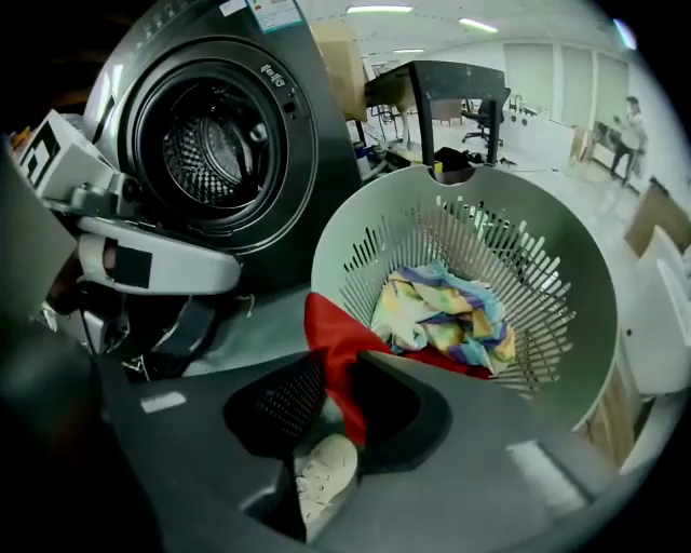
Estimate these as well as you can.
Operator: Report the depth value at the spot at (262, 256). In metres, please. Just the number.
Robot: 0.430
Operator: What's the distance from my viewpoint to the spot at (207, 194) in metres? Just the number.
Robot: 0.492
Operator: In this picture, how far from the camera is the spot at (201, 301) in metres? Just the number.
Robot: 0.482
Operator: Work out how far the spot at (328, 184) is from the camera's viewpoint. In metres, please. Just the number.
Robot: 0.315
